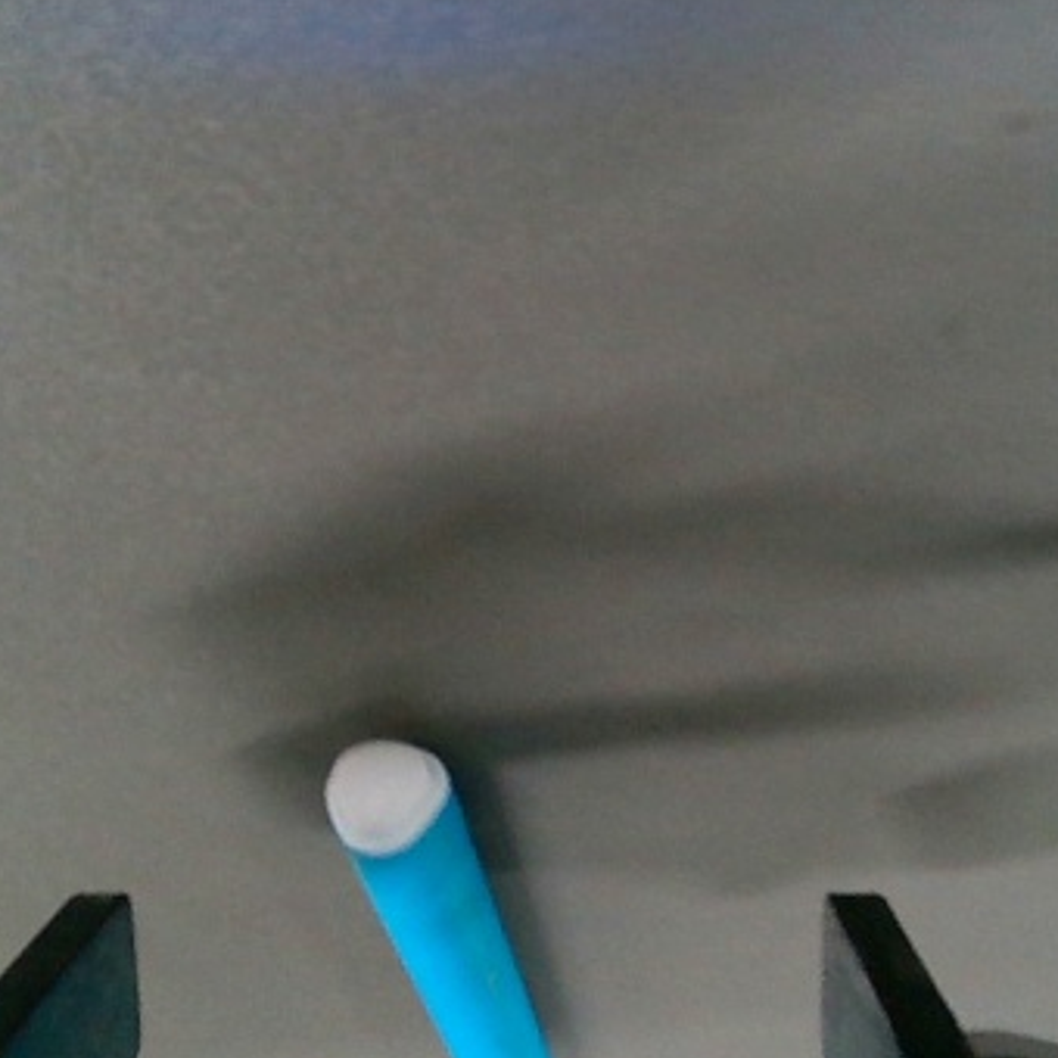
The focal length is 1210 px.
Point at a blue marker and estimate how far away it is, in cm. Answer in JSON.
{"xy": [396, 819], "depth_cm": 14.1}
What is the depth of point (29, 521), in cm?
12.8
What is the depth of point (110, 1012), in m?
0.145
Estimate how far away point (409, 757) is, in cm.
14.4
